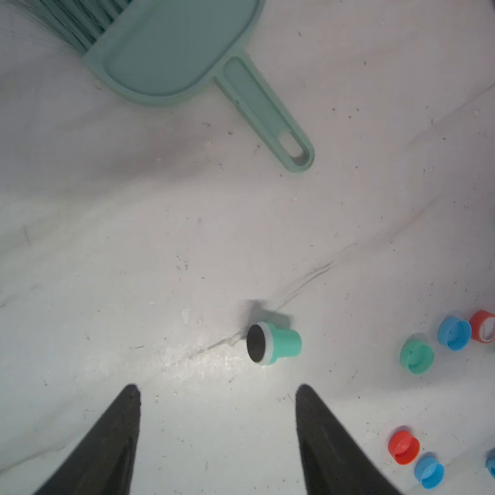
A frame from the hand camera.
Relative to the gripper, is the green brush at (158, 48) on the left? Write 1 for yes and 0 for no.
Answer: 1
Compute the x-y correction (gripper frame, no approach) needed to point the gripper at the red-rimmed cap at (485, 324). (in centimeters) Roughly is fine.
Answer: Right 23cm and down 8cm.
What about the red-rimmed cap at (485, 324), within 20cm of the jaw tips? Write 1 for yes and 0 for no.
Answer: 0
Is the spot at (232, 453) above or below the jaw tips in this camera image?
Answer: Below.
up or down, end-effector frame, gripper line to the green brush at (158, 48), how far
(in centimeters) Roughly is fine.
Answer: Up 11cm.
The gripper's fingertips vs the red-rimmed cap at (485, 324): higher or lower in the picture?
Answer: Lower.
